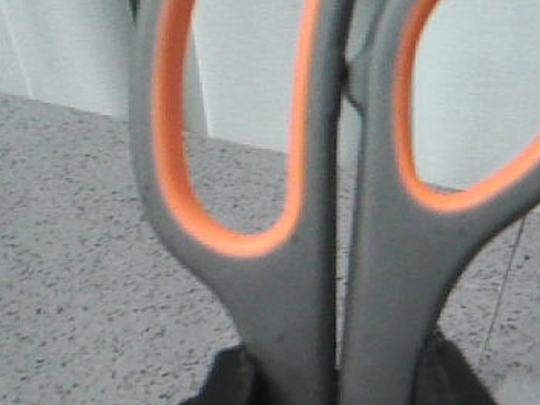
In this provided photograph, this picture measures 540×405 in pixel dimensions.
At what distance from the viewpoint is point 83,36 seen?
419 mm

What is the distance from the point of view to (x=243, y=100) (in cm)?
40.2

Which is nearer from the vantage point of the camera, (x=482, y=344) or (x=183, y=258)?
(x=183, y=258)

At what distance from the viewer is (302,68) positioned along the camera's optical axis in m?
0.12

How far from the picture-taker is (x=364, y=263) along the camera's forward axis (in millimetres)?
122

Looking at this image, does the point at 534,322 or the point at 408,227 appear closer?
the point at 408,227

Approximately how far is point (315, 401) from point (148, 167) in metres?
0.05

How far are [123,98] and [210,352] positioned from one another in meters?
0.20

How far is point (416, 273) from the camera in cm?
12.2

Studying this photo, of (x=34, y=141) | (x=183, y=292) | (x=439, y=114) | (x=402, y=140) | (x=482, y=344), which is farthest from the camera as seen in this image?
(x=34, y=141)

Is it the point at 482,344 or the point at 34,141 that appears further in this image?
the point at 34,141

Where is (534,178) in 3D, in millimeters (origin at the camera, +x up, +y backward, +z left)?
(4, -124, -45)

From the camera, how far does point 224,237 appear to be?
4.85 inches

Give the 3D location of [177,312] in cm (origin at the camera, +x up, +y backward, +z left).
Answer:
(-4.4, -30.3, 3.7)

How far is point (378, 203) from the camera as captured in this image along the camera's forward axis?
0.12 m

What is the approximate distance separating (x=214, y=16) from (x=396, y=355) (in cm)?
28.5

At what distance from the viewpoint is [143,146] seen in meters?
0.13

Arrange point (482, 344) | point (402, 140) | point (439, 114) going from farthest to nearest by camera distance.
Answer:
point (439, 114)
point (482, 344)
point (402, 140)

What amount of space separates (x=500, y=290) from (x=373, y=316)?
0.20 meters

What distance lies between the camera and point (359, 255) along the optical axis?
0.12 metres

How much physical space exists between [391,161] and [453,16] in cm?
23.5

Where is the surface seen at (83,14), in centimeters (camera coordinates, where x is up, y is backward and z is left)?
(10.0, -41.1, 9.8)

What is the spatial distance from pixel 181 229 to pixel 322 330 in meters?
0.03
